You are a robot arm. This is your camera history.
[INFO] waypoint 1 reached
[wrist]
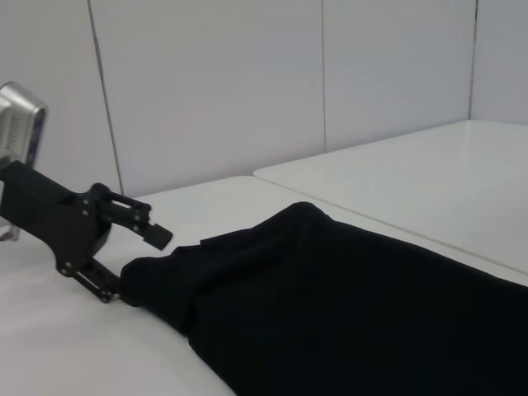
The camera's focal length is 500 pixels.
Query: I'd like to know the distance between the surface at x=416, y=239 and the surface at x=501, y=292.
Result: 13.2 centimetres.
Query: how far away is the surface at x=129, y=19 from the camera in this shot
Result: 69.6 centimetres.
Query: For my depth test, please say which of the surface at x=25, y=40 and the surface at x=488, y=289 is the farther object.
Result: The surface at x=25, y=40.
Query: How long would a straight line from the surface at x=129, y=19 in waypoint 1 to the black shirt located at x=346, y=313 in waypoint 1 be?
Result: 52.1 centimetres.
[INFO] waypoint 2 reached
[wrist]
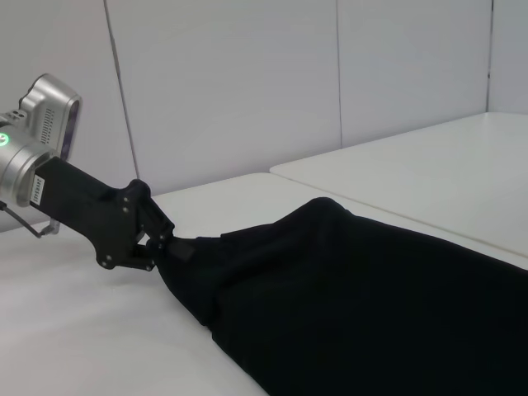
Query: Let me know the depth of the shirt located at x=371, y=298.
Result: 40.4 centimetres.
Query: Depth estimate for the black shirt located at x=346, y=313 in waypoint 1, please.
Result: 39.1 centimetres.
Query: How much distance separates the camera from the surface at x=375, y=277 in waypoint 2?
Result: 43.8 centimetres.
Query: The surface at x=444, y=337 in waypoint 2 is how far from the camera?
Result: 34.5 centimetres.
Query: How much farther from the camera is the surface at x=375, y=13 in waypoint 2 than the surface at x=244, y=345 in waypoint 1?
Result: 54.7 centimetres.
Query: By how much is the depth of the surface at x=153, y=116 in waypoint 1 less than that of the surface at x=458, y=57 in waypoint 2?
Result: 29.5 centimetres.
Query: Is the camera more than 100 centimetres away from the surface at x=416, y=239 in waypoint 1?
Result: No.
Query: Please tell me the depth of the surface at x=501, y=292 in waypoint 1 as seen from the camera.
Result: 40.9 centimetres.
